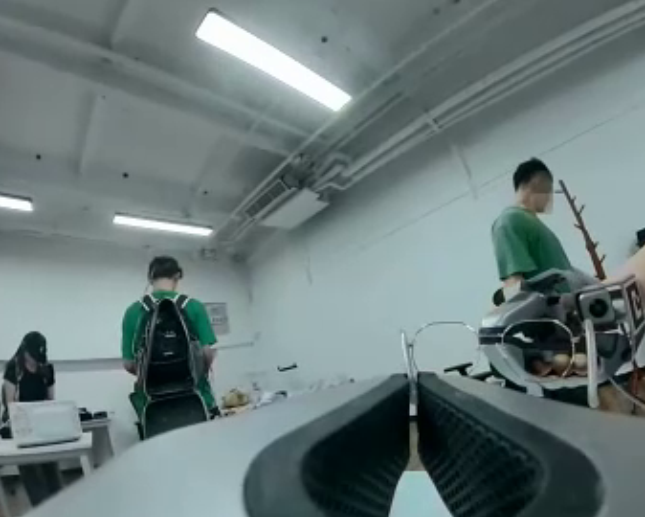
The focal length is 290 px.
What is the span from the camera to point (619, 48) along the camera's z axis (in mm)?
1415

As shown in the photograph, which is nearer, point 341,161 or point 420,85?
point 420,85

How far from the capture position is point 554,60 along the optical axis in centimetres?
160.8

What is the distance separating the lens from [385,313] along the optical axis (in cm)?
336.2

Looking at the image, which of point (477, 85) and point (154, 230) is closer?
point (477, 85)

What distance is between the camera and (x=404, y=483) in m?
0.495

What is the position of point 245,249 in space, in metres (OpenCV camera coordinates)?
(-1.419, -0.151, 5.510)

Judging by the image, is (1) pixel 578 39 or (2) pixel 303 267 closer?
(1) pixel 578 39

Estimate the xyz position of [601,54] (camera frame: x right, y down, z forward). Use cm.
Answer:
(260.9, -205.4, 156.1)

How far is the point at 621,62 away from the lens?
1.430 m

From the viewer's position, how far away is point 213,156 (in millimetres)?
3472

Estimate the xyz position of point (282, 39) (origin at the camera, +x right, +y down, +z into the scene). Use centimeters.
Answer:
(-47.3, -196.0, 229.6)

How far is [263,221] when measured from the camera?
406.4 cm

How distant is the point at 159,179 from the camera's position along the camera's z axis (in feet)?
11.867

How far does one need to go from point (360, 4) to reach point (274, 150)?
176.8cm

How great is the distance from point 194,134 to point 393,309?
2.990m

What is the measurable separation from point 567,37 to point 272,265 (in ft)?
16.231

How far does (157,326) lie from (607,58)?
13.721 ft

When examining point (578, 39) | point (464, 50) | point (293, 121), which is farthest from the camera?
point (293, 121)

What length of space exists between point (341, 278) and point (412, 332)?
4.029ft

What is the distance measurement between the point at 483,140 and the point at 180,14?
307.4 centimetres

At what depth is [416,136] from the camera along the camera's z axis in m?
2.728

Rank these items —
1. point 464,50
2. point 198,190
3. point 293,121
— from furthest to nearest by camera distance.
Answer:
point 198,190
point 293,121
point 464,50
